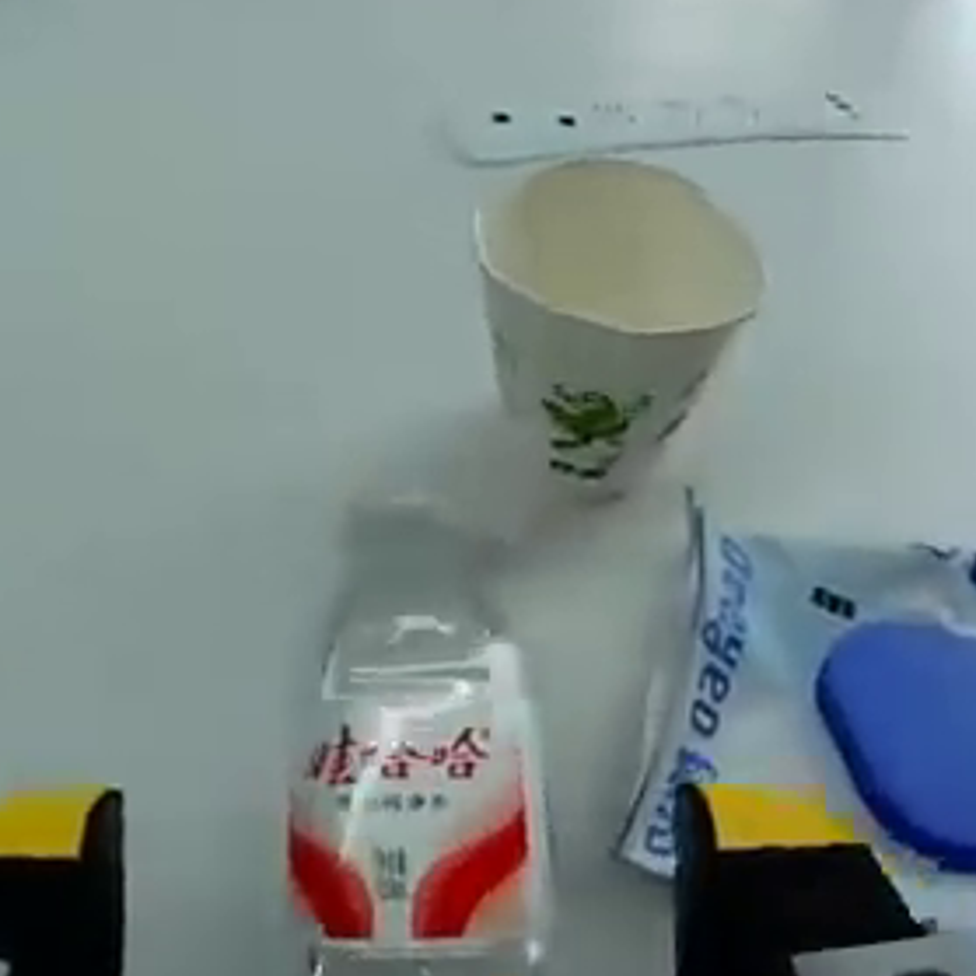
If you convert top-origin pixel y to y-up coordinates using y' = height - y, which has the larger y', the paper cup or the white power strip?
the white power strip
To swap the blue disc and the white power strip, which way should someone at the camera slide the white power strip, right or left?
right
Using a depth slice that isolates whichever of the paper cup and the white power strip is nearer, would the slice exclude the white power strip?
yes
If someone who confuses left with right were asked to point at the object on the right here, which would they point at, the paper cup or the blue disc?
the paper cup
